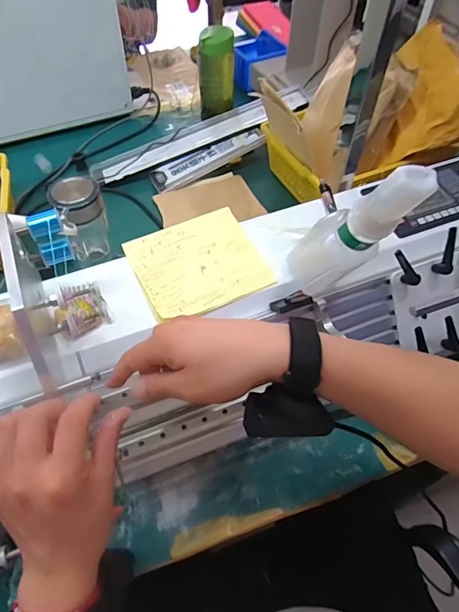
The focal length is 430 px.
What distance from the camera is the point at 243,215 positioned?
31.66 inches

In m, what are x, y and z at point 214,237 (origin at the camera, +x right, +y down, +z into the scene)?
(-0.021, -0.088, 0.555)

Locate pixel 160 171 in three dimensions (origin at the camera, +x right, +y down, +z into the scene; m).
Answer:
(-0.141, -0.268, 0.851)

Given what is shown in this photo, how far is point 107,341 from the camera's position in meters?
0.462

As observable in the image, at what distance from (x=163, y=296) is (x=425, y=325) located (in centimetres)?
35.2

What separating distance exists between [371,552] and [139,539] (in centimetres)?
35.6

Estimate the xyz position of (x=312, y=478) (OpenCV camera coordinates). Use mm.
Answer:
(99, 209, 520)

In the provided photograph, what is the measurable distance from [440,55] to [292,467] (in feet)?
2.184

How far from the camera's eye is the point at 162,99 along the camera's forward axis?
107.2cm

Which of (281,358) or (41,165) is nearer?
(281,358)

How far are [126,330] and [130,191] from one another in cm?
45.4

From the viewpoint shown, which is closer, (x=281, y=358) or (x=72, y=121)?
(x=281, y=358)

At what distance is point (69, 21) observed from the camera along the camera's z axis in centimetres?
82.7

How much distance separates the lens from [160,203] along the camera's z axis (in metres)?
0.819

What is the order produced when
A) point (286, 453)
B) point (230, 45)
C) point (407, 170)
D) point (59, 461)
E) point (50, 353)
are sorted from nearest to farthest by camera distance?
point (59, 461) → point (407, 170) → point (50, 353) → point (286, 453) → point (230, 45)

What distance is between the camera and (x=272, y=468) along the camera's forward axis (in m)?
0.525

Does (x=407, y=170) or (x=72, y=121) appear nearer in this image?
(x=407, y=170)

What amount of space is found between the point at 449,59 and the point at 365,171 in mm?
194

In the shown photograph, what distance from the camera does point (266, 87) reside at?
725 millimetres

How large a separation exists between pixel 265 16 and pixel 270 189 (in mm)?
717

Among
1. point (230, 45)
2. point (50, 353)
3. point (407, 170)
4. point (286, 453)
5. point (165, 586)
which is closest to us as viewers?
point (407, 170)

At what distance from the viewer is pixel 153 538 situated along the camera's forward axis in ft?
1.552

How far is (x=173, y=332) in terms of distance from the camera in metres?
0.358
